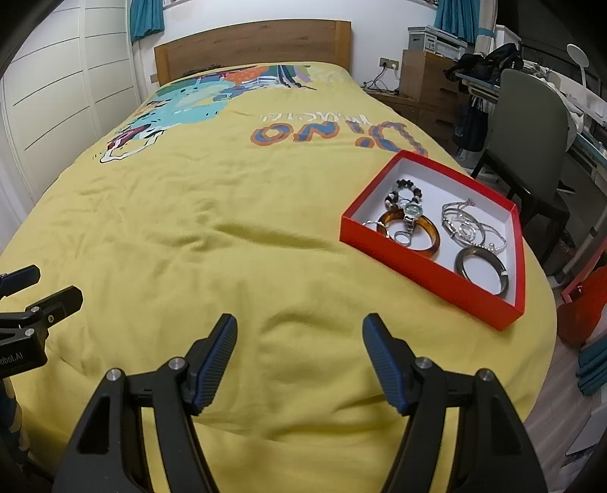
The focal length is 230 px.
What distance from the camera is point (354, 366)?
14.3 centimetres

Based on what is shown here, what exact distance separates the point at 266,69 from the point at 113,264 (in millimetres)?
1435

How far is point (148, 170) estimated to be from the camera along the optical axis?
14.02 inches

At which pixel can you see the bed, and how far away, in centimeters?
(228, 247), 23.2 centimeters

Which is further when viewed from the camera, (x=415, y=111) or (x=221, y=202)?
(x=415, y=111)

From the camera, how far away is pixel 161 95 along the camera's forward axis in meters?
1.07

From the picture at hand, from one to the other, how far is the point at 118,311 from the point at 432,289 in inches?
11.83

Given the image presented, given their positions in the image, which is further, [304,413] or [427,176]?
[427,176]

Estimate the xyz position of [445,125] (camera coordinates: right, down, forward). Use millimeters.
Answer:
(1114, -1001, 1327)

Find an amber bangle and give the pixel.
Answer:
[429, 243]

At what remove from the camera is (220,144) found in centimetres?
39.9

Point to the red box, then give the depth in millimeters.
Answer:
(436, 281), 180 millimeters

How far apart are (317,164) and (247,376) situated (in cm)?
30.0

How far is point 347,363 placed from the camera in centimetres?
14.6

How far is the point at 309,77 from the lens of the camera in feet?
3.45

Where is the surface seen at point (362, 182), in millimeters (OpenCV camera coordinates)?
(85, -100, 302)

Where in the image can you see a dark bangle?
(482, 271)

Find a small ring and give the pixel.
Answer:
(401, 238)

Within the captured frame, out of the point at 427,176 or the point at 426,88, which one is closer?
the point at 427,176

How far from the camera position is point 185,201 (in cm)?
27.9

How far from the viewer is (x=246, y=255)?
0.732ft

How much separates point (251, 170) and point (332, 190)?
0.410ft

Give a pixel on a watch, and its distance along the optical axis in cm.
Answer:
[412, 214], 23.8 cm
